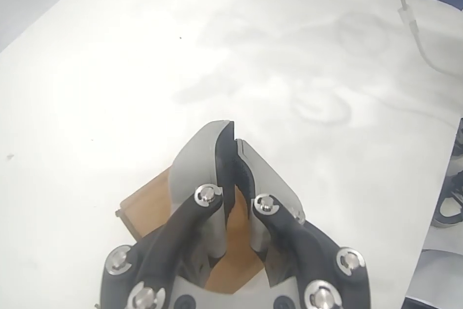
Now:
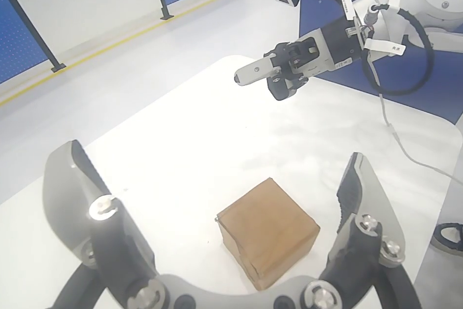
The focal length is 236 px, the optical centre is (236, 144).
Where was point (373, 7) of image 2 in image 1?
out of view
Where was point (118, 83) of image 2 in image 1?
[34, 4]
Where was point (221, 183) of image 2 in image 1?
[147, 129]
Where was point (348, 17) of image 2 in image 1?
out of view
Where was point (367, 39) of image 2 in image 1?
out of view
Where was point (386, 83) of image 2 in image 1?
out of view
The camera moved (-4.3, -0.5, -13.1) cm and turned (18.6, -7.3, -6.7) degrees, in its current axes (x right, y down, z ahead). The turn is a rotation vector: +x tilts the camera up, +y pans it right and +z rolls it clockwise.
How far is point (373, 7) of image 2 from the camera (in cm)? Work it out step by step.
Match in image 1: out of view, so can't triangulate
Estimated depth: about 25.4 cm
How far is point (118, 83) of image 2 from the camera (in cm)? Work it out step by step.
Match in image 1: (34, 4)
Lens distortion: too large to triangulate
Estimated depth: about 215.7 cm
